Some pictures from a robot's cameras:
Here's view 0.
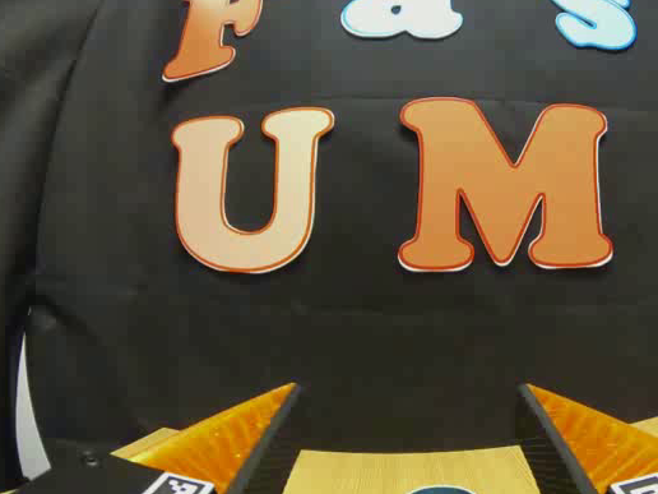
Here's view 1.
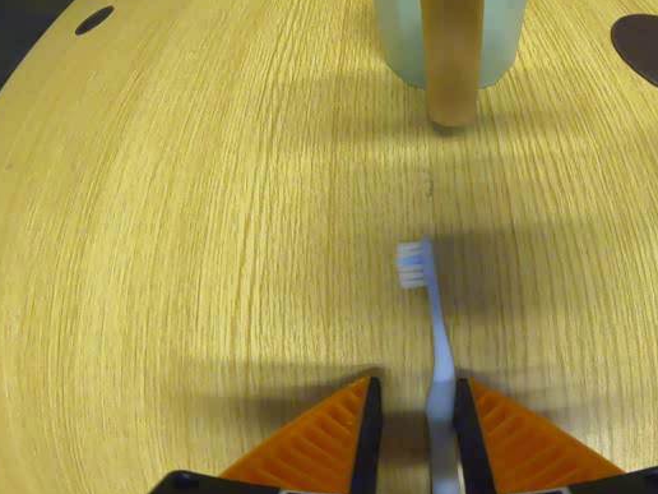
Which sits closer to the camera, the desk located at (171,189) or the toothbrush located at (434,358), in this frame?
the toothbrush
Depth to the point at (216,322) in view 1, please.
18.4 cm
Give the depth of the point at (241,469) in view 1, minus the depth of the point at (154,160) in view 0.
-65.1 cm
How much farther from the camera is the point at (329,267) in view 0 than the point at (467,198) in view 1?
49.8 cm
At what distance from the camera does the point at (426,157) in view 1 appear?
18.8 cm
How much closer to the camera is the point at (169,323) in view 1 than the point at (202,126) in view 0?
51.5 cm
